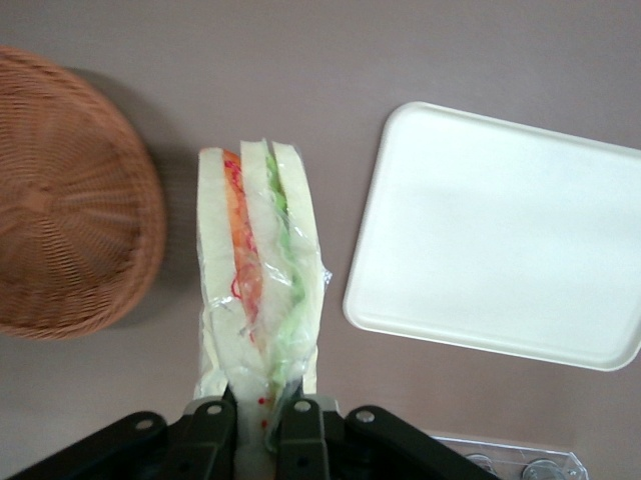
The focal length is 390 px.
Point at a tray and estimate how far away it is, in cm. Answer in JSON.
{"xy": [500, 236], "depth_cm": 45.1}
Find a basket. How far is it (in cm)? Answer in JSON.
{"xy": [71, 200], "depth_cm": 41.8}
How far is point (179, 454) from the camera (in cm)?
8.7
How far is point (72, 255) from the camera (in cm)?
43.7
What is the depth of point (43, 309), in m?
0.441
